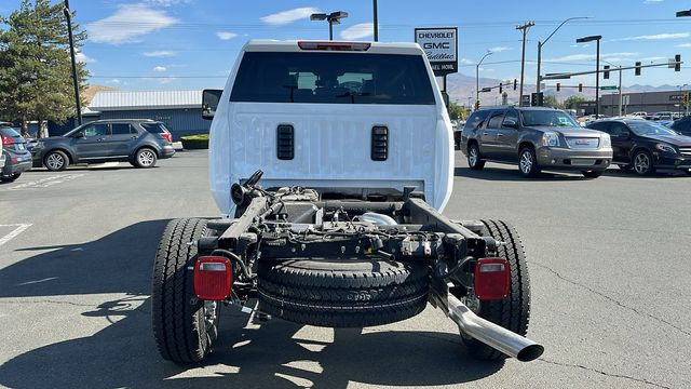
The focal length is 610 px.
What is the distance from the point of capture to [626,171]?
18.0 meters

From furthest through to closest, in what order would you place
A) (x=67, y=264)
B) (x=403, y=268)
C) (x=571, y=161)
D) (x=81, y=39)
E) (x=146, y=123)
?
(x=81, y=39), (x=146, y=123), (x=571, y=161), (x=67, y=264), (x=403, y=268)

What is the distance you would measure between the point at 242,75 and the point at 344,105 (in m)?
0.97

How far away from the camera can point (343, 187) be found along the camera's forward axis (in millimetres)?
5637

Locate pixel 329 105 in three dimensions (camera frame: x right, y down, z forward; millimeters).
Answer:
(-144, -818, 5574)

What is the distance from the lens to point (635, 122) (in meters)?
17.8

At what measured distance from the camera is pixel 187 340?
3.67 meters

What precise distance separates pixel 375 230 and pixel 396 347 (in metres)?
1.17

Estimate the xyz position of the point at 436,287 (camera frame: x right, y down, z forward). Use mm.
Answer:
(531, 543, 3531)

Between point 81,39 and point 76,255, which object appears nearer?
point 76,255

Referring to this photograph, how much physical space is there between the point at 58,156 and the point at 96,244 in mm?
14829

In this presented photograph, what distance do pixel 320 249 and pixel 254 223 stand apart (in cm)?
56

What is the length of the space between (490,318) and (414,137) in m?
2.26

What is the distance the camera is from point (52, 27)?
40.0m

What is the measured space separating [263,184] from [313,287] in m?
2.48

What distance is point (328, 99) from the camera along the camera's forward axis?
564 centimetres

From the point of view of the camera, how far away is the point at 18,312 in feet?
16.9

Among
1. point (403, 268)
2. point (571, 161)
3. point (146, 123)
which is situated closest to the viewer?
point (403, 268)

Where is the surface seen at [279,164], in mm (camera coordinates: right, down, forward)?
(-607, -271, 5547)

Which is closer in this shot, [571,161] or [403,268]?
[403,268]

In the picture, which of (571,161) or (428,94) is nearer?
(428,94)

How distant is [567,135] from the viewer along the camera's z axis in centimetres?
1512

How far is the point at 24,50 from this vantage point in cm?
3725
